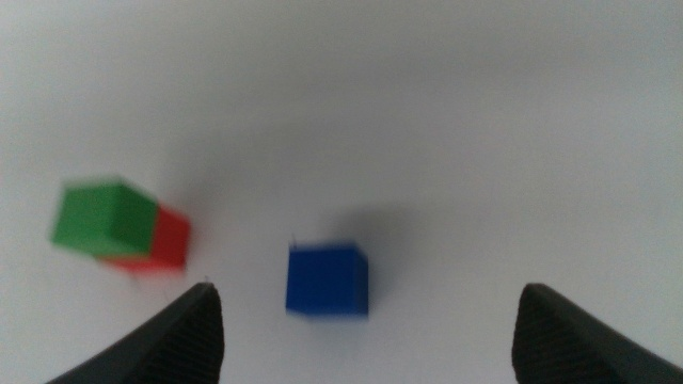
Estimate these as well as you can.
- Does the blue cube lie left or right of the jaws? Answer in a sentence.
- Aligning the TCP with the blue cube requires a shift to the left.
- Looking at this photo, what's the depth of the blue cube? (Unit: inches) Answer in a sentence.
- The blue cube is at a depth of 13.1 in.
